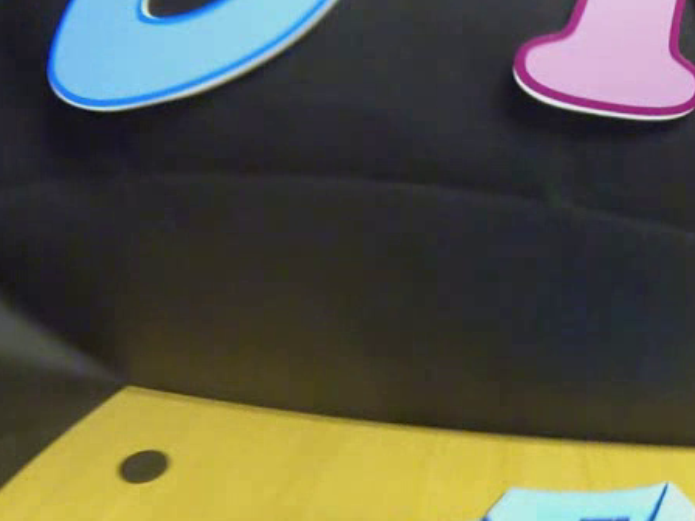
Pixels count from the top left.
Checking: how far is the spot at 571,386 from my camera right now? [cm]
36.2

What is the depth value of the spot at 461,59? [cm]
28.6

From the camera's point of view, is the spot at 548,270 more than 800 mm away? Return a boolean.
false

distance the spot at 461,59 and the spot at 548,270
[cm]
17.4

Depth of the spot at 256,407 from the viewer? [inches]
19.0

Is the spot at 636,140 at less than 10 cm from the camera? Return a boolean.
false

